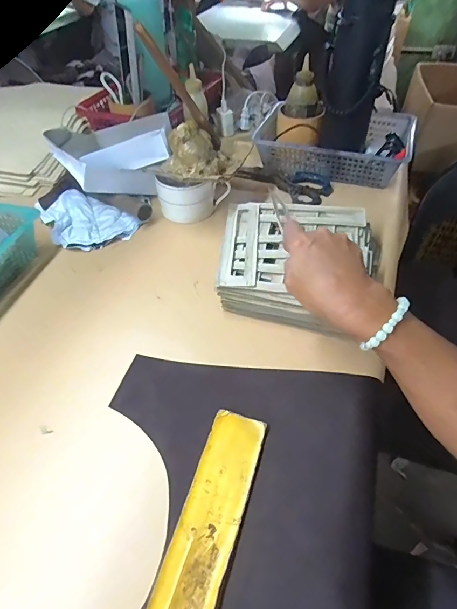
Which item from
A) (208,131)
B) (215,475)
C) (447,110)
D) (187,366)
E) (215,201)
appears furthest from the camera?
(447,110)

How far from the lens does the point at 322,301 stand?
0.317m

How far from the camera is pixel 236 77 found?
0.787 meters

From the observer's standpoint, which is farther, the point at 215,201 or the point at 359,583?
the point at 215,201

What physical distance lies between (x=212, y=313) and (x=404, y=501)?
0.950 m

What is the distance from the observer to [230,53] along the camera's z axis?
1416mm

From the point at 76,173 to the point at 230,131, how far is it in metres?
0.292

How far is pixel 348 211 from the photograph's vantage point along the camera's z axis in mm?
499

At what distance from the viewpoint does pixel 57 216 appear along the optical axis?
56.1 cm

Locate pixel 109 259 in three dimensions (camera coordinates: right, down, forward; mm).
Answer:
(-159, -60, 501)

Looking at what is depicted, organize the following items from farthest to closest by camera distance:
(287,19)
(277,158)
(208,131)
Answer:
(287,19) → (277,158) → (208,131)

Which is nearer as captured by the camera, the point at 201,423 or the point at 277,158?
the point at 201,423

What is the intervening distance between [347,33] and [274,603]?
62.3 cm

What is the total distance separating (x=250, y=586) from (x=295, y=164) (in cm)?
56.3

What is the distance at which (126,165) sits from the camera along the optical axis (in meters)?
0.529

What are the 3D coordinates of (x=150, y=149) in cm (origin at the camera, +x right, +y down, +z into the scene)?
(-10.9, -21.7, 52.5)

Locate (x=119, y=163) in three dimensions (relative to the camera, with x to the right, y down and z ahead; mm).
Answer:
(-152, -198, 525)

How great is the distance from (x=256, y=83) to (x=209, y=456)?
4.489 feet

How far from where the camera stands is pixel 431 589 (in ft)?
1.146

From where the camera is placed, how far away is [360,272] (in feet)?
1.044

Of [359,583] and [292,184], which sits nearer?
[359,583]

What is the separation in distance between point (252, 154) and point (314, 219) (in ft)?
0.687

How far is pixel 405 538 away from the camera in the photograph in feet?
3.342
